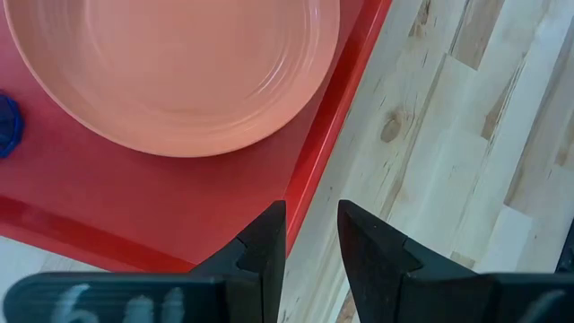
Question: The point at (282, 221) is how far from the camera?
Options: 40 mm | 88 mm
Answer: 88 mm

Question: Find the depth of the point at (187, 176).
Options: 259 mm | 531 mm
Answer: 259 mm

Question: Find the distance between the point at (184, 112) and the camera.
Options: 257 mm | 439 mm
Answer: 257 mm

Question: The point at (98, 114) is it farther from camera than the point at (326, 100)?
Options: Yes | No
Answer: No

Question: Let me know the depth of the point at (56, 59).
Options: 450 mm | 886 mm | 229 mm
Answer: 229 mm

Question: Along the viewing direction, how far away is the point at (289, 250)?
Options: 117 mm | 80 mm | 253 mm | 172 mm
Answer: 253 mm

